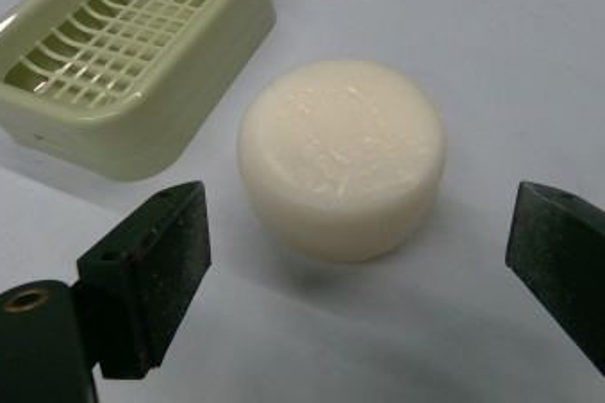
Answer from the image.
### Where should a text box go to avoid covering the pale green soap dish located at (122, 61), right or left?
right

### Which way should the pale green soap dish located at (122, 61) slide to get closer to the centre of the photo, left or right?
right

